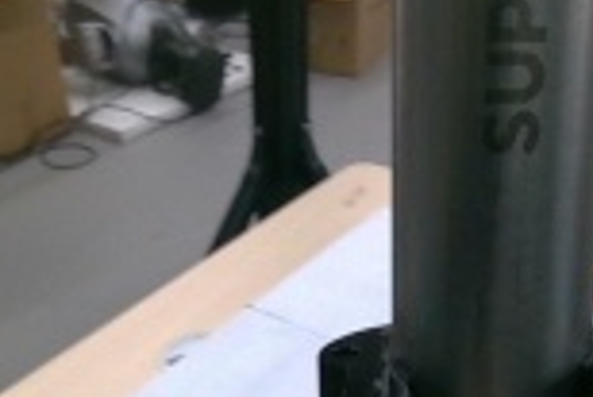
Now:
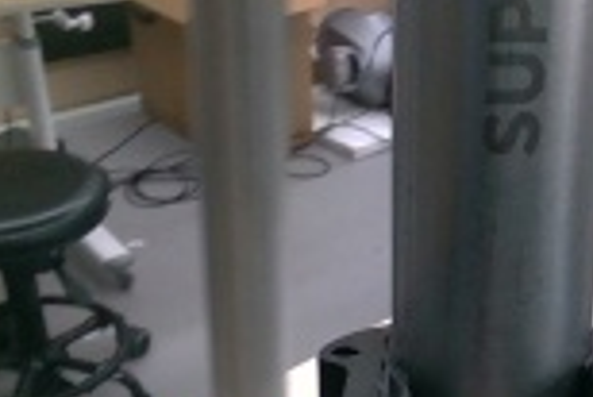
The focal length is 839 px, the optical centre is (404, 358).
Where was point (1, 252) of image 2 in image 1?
out of view
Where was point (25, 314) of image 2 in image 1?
out of view
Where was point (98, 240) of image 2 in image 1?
out of view
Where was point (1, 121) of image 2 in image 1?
out of view
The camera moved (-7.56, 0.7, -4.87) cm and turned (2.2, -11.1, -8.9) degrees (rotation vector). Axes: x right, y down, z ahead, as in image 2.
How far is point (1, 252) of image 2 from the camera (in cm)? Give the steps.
Same point in image 1: out of view, so can't triangulate
Depth by eye ≈ 115.4 cm
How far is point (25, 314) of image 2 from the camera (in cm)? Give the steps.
Same point in image 1: out of view, so can't triangulate
Depth by eye ≈ 133.7 cm
